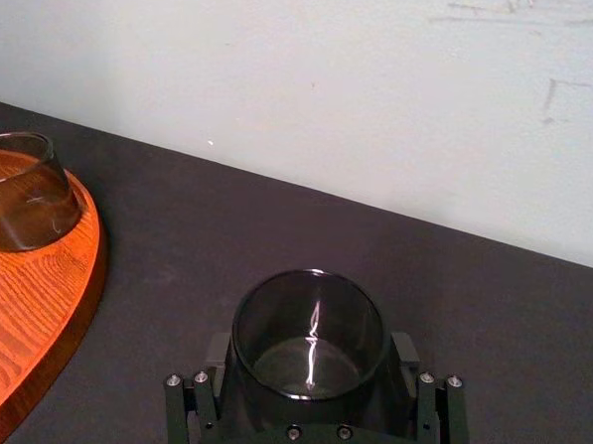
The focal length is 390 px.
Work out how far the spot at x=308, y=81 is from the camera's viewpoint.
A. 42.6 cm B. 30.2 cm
B
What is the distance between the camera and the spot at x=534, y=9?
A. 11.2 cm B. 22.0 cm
B
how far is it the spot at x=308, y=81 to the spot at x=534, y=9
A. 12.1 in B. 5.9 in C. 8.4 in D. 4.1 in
B
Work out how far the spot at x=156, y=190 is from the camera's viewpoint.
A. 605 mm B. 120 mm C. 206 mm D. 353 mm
D
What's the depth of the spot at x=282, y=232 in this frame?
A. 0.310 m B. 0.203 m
A
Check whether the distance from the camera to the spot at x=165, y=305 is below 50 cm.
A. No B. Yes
B
